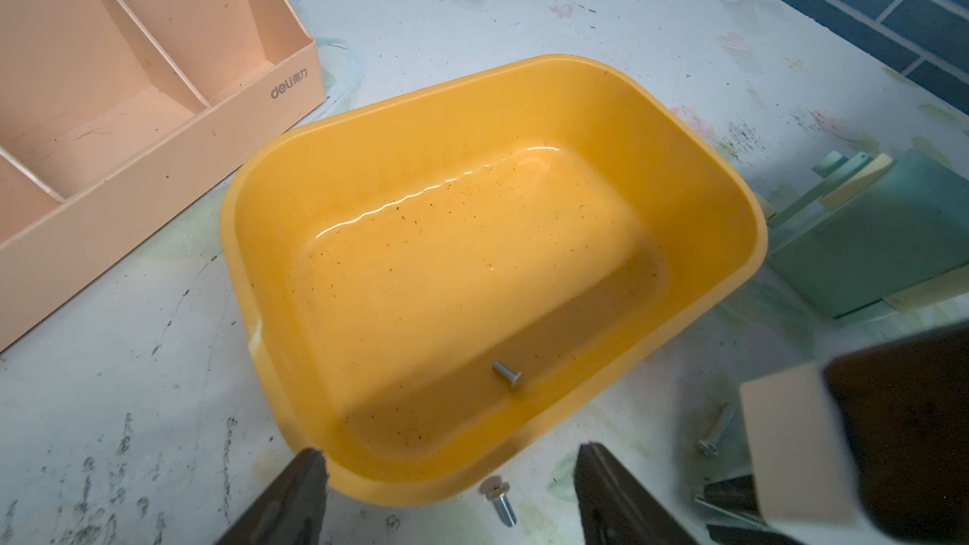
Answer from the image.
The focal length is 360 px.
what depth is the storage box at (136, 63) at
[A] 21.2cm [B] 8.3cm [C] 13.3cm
A
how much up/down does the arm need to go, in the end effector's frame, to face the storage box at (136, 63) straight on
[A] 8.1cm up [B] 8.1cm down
A
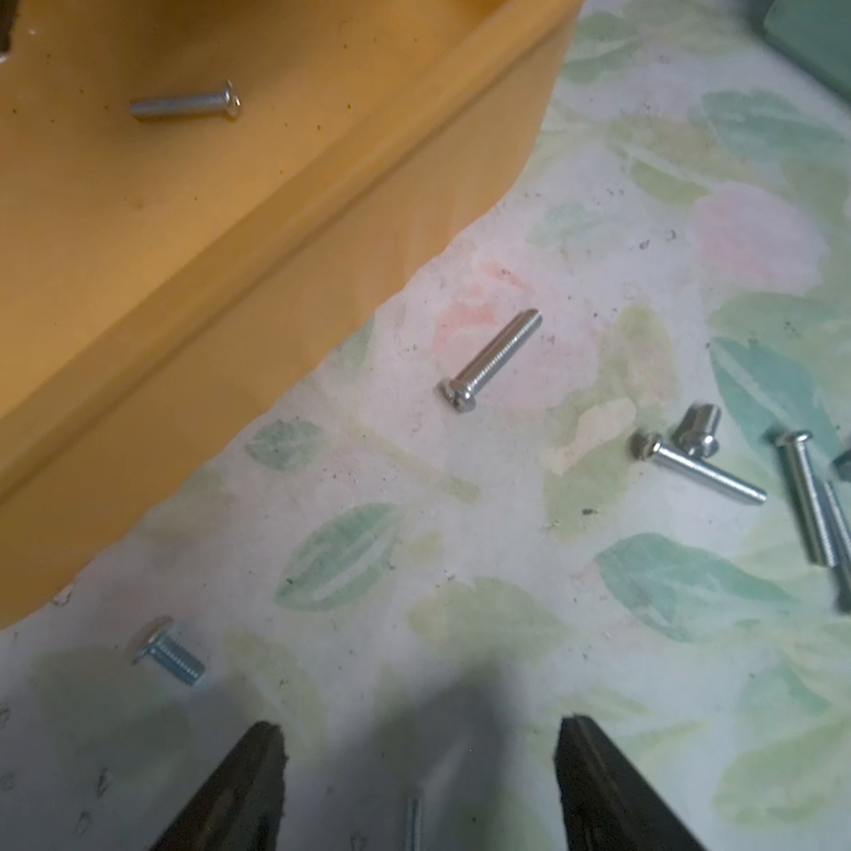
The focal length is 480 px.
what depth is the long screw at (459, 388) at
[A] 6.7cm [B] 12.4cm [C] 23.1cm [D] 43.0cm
B
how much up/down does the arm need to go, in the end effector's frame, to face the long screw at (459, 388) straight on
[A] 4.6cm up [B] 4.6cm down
A
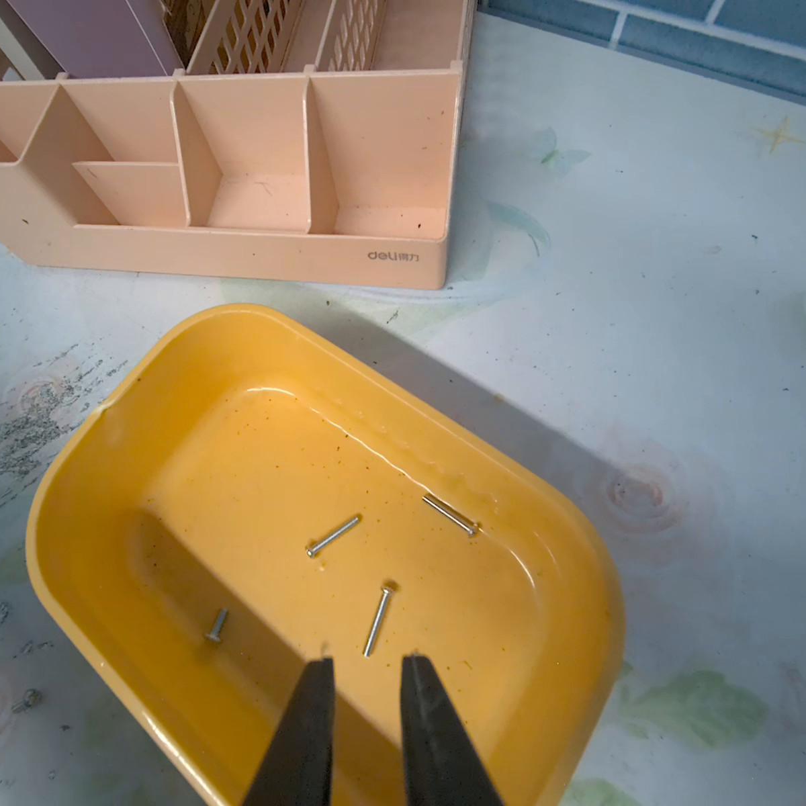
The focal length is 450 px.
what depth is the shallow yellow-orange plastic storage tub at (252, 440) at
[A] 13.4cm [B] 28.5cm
B
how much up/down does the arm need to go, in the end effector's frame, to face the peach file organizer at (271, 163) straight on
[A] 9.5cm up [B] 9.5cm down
A
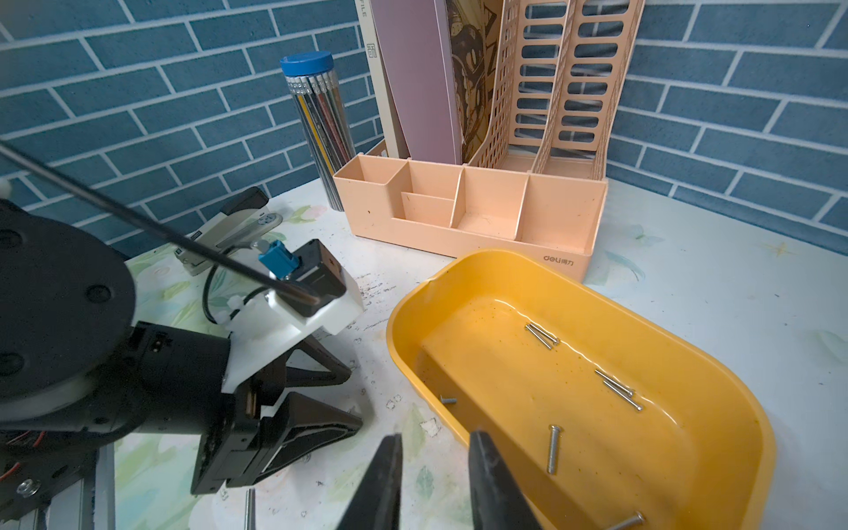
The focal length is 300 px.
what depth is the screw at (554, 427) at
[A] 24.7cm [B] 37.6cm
A
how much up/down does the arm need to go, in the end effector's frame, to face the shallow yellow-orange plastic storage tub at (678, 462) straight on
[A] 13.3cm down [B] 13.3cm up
A
